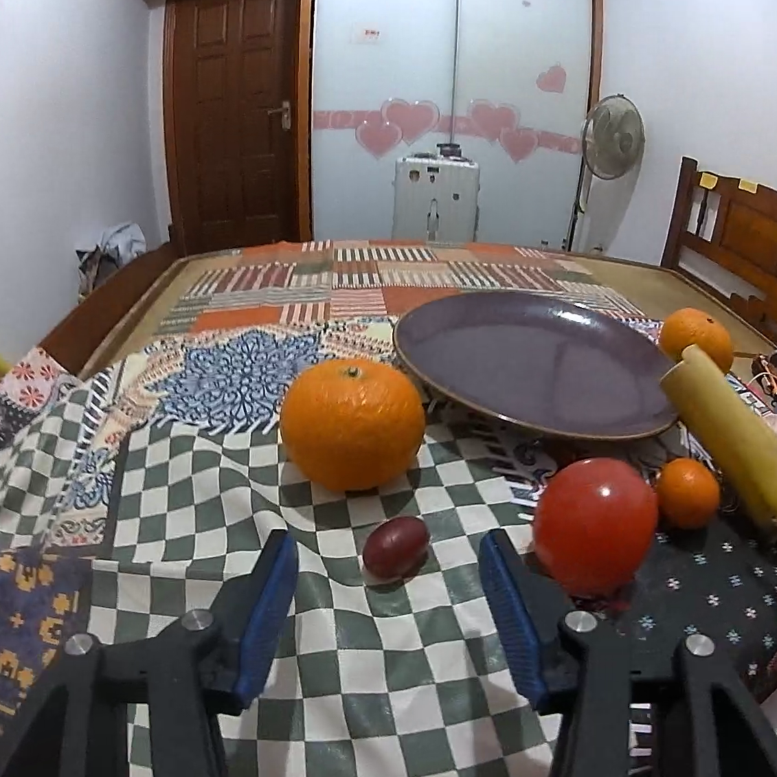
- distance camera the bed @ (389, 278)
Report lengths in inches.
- Looks like 38.2in.
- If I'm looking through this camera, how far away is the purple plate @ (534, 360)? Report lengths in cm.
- About 27.3cm from the camera.
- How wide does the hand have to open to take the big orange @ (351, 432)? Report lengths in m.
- Close to 0.062m.
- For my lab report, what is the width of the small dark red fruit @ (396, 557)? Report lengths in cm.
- Maybe 2.5cm.
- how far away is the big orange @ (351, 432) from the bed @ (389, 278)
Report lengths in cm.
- Looks like 88.8cm.
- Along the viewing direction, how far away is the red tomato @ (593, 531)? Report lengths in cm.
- About 12.3cm.
